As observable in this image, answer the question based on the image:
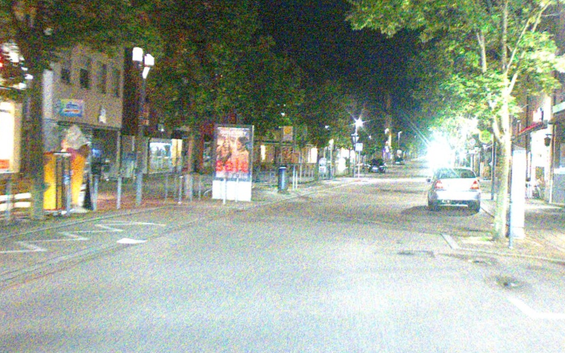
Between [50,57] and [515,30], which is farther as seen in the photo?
[515,30]

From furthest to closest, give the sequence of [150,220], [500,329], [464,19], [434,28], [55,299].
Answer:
[150,220], [434,28], [464,19], [55,299], [500,329]

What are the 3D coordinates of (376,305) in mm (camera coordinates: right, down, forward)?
(1023, 1338, 9585)

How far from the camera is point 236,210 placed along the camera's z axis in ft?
89.5

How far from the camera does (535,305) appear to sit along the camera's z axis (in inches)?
391

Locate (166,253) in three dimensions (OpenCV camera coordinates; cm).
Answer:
(-188, 118, 1436)

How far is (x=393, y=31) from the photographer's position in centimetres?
1689

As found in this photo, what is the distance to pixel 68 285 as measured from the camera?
10460 millimetres

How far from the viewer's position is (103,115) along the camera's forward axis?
42.4 meters

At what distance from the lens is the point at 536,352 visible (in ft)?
24.0

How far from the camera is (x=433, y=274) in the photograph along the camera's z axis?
12.5 metres

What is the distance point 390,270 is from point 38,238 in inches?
266

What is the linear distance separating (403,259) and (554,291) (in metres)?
3.67

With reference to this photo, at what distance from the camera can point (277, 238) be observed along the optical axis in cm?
1750

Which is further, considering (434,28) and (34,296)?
(434,28)

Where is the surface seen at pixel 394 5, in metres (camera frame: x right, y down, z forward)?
(2.00, -2.92, 15.64)

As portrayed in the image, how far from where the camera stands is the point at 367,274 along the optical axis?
12221mm

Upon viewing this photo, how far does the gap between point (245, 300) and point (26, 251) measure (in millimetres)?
5532

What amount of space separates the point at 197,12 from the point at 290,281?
20338mm

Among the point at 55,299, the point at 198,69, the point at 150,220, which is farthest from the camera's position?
the point at 198,69

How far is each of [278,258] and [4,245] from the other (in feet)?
14.7

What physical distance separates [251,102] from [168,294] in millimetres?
32922

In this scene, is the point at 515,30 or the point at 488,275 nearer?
the point at 488,275
